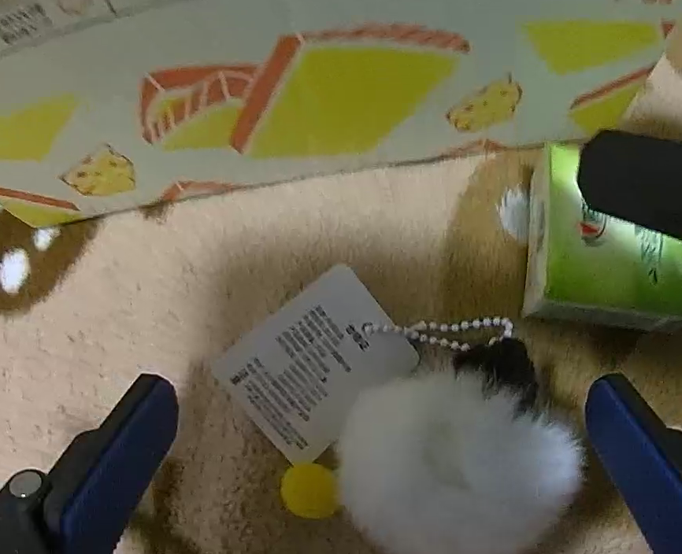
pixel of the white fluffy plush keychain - <457, 470>
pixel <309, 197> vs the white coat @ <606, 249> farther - No white coat in this image.
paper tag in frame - YES.
